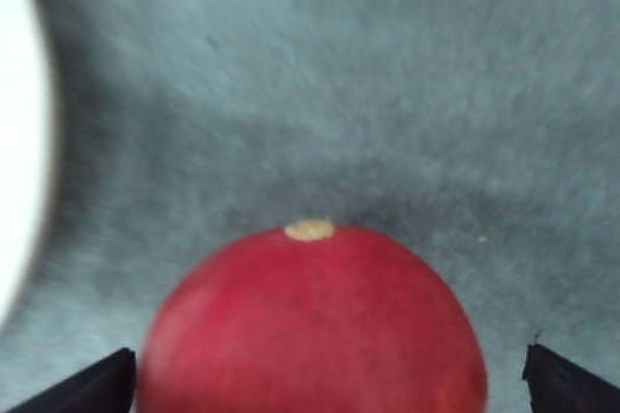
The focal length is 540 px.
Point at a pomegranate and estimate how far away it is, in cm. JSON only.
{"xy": [311, 376], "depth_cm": 9.3}
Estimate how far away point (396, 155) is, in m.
0.16
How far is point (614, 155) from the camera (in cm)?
14.9
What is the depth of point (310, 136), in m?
0.16
